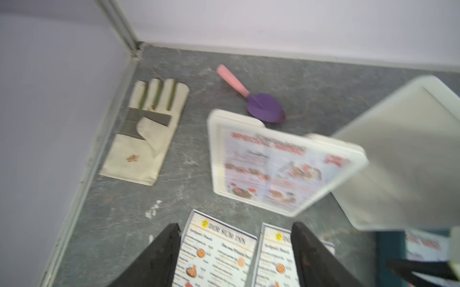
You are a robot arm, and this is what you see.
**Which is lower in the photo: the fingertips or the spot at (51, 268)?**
the spot at (51, 268)

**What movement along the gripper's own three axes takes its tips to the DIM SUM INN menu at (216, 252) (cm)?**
3.0 cm left, 23.5 cm down, 12.6 cm forward

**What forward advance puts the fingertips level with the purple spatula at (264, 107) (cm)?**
34.1 cm

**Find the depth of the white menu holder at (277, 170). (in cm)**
21.6 cm

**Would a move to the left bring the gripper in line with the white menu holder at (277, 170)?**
no

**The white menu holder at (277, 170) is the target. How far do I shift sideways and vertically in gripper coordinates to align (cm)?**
6.0 cm right, 4.2 cm down

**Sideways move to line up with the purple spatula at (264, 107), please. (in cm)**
8.3 cm right

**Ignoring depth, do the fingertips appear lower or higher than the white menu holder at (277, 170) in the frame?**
lower

